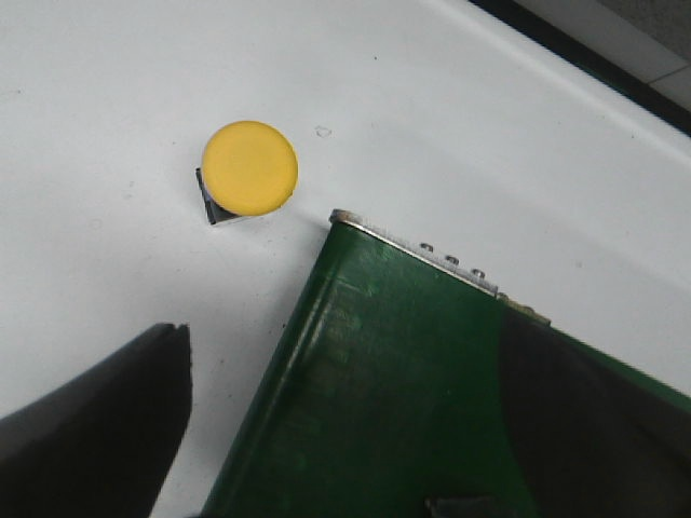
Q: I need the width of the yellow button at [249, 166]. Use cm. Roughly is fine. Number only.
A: 4
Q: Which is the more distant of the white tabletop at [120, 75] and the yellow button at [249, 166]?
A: white tabletop
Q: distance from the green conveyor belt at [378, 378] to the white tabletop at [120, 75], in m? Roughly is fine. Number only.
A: 0.20
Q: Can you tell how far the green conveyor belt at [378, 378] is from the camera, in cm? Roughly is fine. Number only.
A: 23
